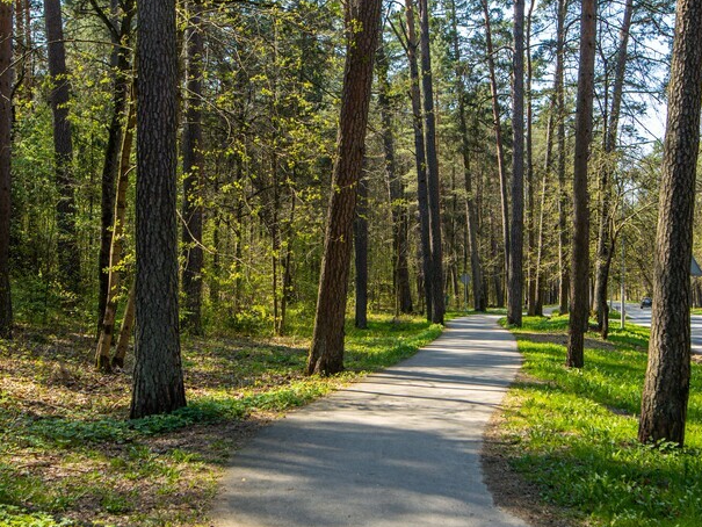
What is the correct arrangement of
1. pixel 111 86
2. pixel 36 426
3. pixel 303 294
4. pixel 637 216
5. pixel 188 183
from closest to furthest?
pixel 36 426, pixel 111 86, pixel 188 183, pixel 637 216, pixel 303 294

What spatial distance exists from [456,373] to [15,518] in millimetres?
10048

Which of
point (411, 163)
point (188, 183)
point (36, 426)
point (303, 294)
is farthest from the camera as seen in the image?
point (411, 163)

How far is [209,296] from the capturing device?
25.2m

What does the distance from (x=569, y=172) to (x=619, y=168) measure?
1294 cm

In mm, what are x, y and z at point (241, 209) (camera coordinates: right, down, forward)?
(-3182, -1546, 20566)

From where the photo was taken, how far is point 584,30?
15.1 m

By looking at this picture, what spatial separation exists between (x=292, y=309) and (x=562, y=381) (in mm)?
14935

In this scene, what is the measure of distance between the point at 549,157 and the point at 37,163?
26.6 metres

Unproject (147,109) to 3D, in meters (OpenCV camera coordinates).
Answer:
(-2.61, -1.96, 9.13)

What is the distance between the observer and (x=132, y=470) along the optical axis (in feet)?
23.1

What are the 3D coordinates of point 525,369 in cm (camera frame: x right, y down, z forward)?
(365, 224, 1460)

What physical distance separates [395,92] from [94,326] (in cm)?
1021

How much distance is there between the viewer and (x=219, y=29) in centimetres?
1083

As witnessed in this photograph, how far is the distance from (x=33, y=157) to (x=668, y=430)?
16.9m

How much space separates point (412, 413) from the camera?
9.92m

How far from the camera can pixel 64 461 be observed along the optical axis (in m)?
7.37

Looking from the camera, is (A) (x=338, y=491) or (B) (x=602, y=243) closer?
(A) (x=338, y=491)

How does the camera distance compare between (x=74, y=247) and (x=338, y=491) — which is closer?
(x=338, y=491)

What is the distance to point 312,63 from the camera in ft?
54.1

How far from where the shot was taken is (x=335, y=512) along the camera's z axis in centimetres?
585

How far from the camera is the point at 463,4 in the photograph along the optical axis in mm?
34827

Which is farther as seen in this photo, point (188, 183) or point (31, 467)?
point (188, 183)
